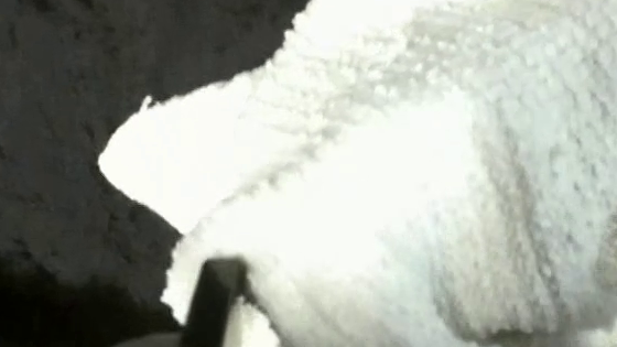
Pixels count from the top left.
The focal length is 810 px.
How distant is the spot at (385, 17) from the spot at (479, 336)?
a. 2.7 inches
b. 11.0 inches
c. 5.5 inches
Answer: a
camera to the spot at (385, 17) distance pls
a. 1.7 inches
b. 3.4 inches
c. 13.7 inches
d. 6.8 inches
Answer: d
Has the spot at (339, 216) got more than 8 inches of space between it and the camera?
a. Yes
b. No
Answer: b
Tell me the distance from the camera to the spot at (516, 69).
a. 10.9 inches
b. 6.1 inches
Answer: b
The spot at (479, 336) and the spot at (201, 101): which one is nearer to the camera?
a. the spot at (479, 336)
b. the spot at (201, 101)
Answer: a
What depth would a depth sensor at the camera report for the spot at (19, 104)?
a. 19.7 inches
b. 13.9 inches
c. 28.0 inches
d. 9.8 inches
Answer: d
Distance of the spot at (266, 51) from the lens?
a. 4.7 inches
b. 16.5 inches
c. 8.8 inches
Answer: c
